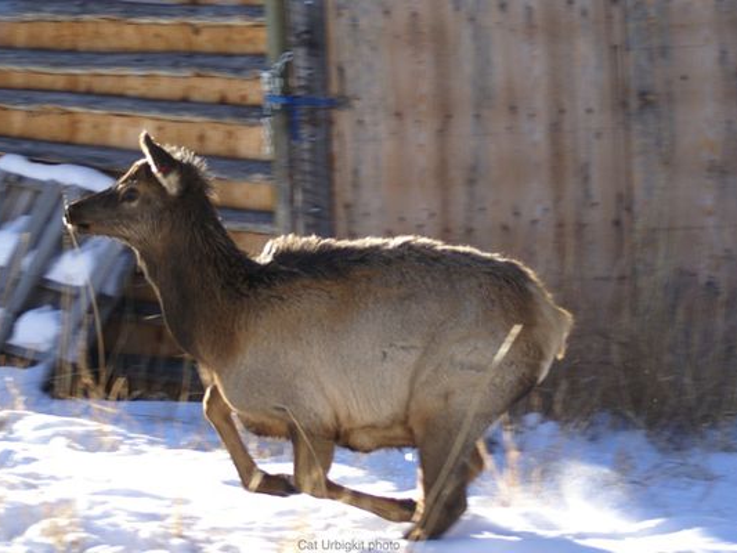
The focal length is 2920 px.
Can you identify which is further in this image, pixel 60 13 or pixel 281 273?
pixel 60 13

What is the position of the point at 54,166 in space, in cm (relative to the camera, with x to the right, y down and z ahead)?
(-229, -80, 2131)

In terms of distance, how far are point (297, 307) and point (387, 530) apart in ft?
3.63

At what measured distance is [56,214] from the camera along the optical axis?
20783 millimetres

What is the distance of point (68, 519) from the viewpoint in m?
12.3

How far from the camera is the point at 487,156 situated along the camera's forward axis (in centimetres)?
1860

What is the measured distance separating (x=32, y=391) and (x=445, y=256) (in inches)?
257

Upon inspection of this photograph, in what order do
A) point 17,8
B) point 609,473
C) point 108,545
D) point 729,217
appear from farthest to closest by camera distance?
point 17,8
point 729,217
point 609,473
point 108,545

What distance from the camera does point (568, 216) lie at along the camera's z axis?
60.8 feet

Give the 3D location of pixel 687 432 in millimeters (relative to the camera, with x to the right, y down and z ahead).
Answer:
(1890, 920, 17279)

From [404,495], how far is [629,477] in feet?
4.76

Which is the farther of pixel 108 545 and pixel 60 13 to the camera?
pixel 60 13

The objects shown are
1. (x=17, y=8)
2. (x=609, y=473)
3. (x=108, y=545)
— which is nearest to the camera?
(x=108, y=545)

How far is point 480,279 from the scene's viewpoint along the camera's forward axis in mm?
13121

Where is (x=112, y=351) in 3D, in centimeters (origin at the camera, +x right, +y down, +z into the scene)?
(-184, 54, 2100)

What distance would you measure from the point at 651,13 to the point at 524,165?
4.10ft

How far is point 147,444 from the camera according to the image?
1687 centimetres

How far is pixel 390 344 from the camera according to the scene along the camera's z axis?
1313 centimetres

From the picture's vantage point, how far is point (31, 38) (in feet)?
72.6

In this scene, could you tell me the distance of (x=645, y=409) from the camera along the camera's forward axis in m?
17.5

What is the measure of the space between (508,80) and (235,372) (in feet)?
18.0

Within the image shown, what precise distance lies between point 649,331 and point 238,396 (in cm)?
499

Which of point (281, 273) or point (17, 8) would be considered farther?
point (17, 8)
